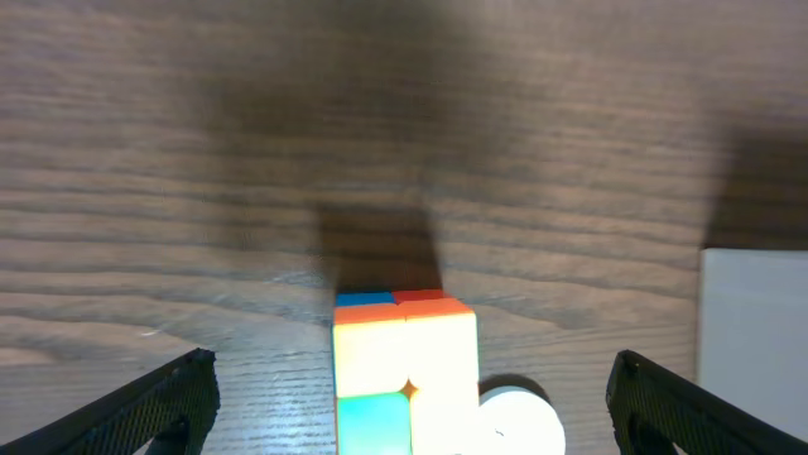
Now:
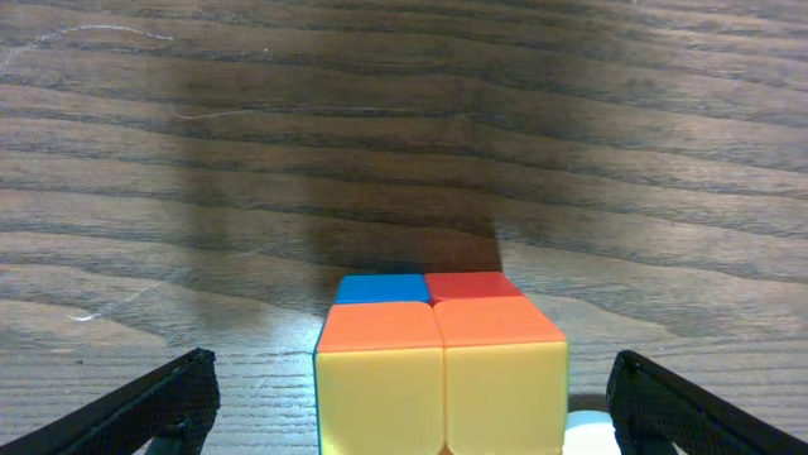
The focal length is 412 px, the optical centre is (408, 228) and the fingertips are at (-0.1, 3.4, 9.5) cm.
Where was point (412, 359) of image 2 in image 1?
[388, 326]
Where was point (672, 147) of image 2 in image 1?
[544, 205]
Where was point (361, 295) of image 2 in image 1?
[352, 302]
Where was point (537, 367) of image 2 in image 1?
[457, 329]
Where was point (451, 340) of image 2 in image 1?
[410, 316]
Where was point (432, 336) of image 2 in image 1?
[399, 315]
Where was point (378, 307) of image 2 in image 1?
[364, 307]
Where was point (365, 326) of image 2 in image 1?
[358, 314]
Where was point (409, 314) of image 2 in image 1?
[384, 308]
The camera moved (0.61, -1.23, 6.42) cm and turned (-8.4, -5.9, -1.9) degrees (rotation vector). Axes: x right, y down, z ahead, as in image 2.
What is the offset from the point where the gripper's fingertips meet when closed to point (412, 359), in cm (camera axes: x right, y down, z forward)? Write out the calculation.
In image 1: (388, 326)
Lens distortion: small
Without the rotation = (388, 326) rotated by (8.4, 5.9, 1.9) degrees = (428, 264)
Shift in y = 264 - 359 = -95 px
Pixels from centre = 264 - 228 = 36 px
Depth = (focal length * move down - pixels from centre * move ahead) / shift = (412 * (-1.23) - 36 * 6.42) / (-95) = (-506.76 - 231.12) / (-95) = -737.88 / (-95) = 7.8 cm
Right of the camera = (x - centre x) * depth / focal length = (412 - 408) * 7.8 / 412 = 0.1 cm
Down from the camera = (y - centre y) * depth / focal length = (359 - 228) * 7.8 / 412 = 2.5 cm
From the fingertips = (right, down, depth) - fingertips = (0.1, 2.5, 7.8) - (-0.1, 3.4, 9.5) = (0.2, -0.9, -1.7) cm
Between the fingers? maybe
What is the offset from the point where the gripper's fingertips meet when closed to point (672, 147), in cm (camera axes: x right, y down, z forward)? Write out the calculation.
In image 1: (544, 205)
Lens distortion: small
Without the rotation = (544, 205) rotated by (8.4, 5.9, 1.9) degrees = (598, 147)
Shift in x = 598 - 672 = -74 px
Pixels from centre = 598 - 408 = 190 px
Depth = (focal length * move right - pixels from centre * move ahead) / shift = (412 * 0.61 - 190 * 6.42) / (-74) = (251.32 - 1219.8) / (-74) = -968.48 / (-74) = 13.1 cm
Right of the camera = (x - centre x) * depth / focal length = (672 - 408) * 13.1 / 412 = 8.4 cm
Down from the camera = (y - centre y) * depth / focal length = (147 - 228) * 13.1 / 412 = -2.6 cm
From the fingertips = (right, down, depth) - fingertips = (8.4, -2.6, 13.1) - (-0.1, 3.4, 9.5) = (8.5, -6.0, 3.6) cm
Between the fingers? no
